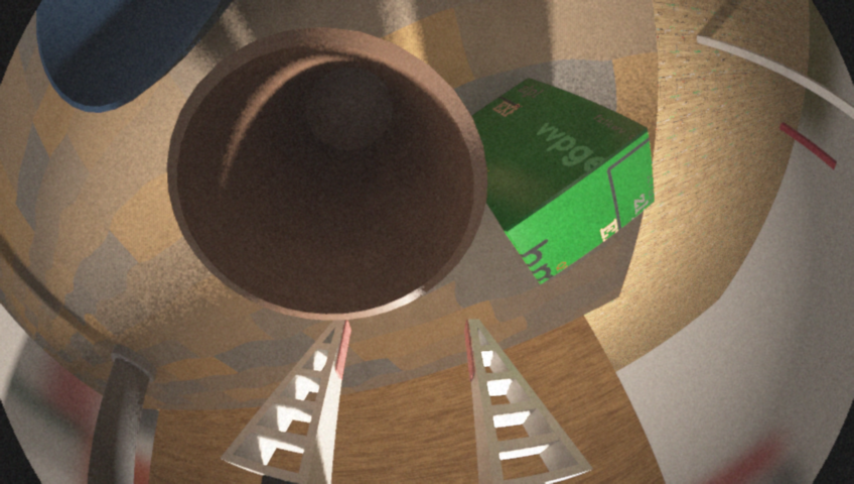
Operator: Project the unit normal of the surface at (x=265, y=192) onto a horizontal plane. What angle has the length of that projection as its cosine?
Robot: 6 deg
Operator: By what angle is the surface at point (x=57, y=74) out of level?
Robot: 77 deg
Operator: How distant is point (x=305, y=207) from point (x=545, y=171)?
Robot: 8.9 cm
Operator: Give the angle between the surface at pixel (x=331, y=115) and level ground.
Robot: 0 deg
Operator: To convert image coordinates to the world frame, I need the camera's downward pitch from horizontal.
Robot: 49 deg
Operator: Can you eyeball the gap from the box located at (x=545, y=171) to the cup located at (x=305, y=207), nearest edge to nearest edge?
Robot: 1.8 cm
